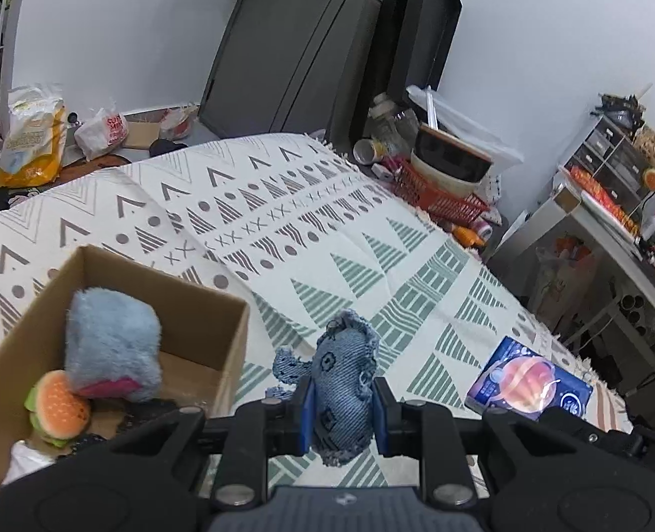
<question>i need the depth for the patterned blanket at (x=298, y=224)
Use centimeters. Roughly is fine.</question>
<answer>Around 50 centimeters.</answer>
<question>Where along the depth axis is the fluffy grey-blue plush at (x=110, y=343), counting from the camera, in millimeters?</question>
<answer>Around 204 millimeters.</answer>
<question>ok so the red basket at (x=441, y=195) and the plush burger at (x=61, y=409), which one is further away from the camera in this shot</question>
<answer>The red basket.</answer>
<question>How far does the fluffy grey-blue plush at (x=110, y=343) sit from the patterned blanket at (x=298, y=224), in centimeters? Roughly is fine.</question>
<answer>Around 33 centimeters.</answer>
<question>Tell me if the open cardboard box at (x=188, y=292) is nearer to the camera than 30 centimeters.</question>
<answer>Yes.</answer>
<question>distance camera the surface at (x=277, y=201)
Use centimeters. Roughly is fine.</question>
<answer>Around 52 centimeters.</answer>
